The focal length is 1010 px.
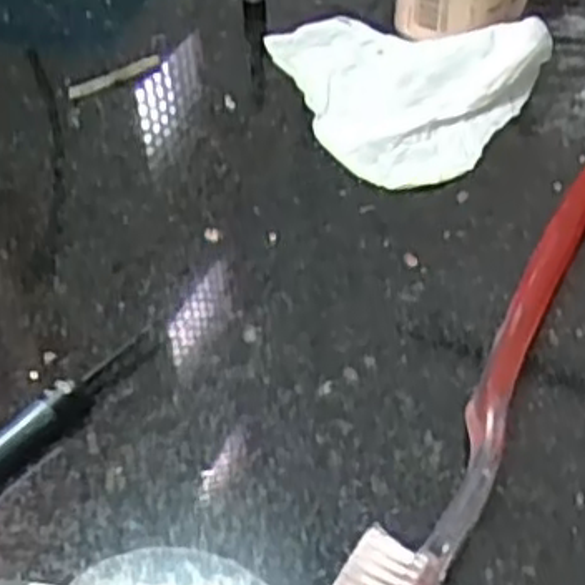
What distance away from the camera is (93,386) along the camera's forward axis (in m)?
0.268

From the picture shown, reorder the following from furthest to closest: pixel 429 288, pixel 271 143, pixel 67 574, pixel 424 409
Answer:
pixel 271 143, pixel 429 288, pixel 424 409, pixel 67 574

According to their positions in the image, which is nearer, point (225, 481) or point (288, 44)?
point (225, 481)

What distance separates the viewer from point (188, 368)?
0.905 feet

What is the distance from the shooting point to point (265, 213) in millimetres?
318

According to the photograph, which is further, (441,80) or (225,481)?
(441,80)

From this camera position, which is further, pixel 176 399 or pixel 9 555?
pixel 176 399

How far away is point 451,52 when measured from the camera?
35.5 cm

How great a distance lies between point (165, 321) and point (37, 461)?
0.052 meters

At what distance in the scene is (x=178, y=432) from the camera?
262 mm

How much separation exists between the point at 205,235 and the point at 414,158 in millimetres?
76

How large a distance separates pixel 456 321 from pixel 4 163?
6.15 inches

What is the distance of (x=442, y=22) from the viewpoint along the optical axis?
365 millimetres

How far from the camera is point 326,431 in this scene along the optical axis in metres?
0.261

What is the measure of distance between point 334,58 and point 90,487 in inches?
7.35

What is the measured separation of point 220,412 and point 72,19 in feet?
0.645

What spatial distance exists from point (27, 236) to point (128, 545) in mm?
112

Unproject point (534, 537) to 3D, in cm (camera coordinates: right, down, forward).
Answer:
(5.8, 5.9, 23.9)

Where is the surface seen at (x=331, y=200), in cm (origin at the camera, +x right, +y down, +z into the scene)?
(1.2, -2.9, 32.1)

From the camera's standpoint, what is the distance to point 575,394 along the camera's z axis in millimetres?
268

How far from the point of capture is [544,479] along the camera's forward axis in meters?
0.250

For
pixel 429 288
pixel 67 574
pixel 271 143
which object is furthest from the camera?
pixel 271 143

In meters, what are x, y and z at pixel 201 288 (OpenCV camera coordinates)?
(-0.026, -0.001, 0.295)
